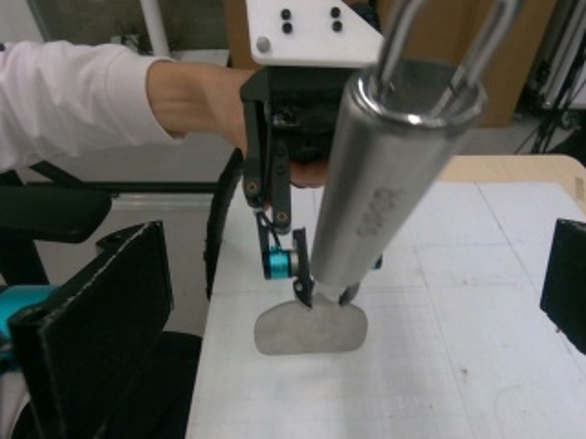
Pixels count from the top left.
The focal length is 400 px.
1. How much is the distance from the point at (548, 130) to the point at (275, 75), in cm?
about 131.9 cm
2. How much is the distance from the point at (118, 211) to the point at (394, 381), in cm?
about 135.0 cm
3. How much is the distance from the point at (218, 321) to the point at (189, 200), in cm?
about 114.8 cm
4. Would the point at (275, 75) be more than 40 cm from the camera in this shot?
no
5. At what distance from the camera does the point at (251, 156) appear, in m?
about 0.216 m
